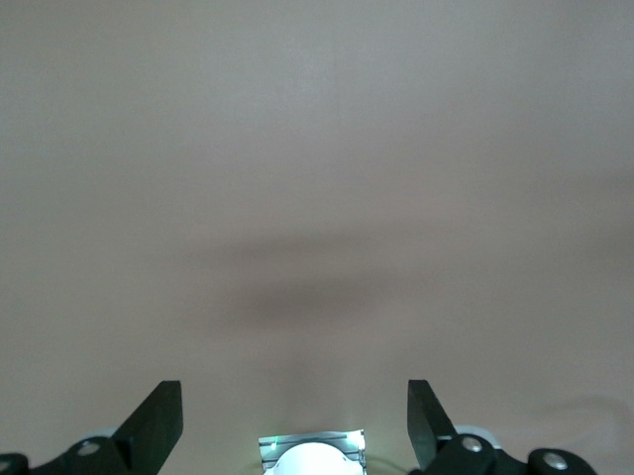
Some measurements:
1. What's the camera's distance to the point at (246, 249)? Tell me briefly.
About 61.1 centimetres.
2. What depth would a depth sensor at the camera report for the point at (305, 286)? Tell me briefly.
I'd say 63.0 centimetres.
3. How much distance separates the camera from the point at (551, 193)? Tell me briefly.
Depth: 60.5 centimetres.
